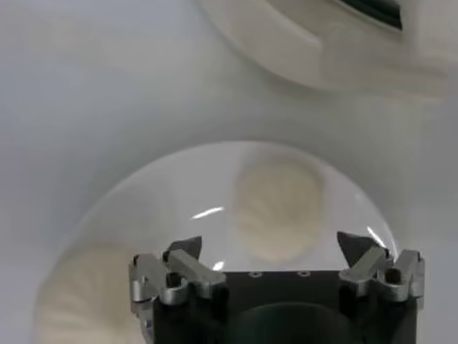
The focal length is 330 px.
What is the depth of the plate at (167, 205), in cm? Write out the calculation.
Actual size ~ 23.7 cm
Opposite edges: (93, 206), (375, 206)
Size in pixels = 375 - 93 = 282 px
Distance = focal length * actual size / size in pixels = 330 * 23.7 / 282 = 27.7 cm
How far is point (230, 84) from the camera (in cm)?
30.2
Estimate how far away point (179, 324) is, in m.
0.13
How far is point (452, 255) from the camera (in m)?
0.35
